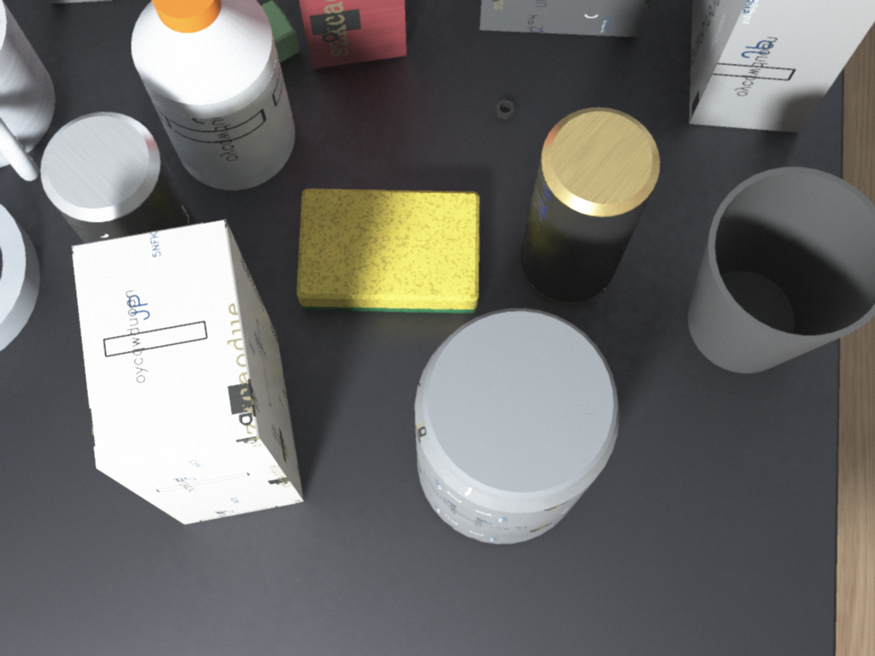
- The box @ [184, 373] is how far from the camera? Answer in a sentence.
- The camera is 18.1 inches from the box @ [184, 373].
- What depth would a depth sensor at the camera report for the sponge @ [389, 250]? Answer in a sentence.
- Its depth is about 24.8 inches.
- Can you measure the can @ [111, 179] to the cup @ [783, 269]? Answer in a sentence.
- My estimate is 13.7 inches.
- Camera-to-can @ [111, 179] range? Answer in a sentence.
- The depth is 20.5 inches.
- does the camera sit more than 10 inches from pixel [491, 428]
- Yes
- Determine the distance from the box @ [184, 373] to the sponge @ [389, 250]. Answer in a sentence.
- They're about 7.7 inches apart.
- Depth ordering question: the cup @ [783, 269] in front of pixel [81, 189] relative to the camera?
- No
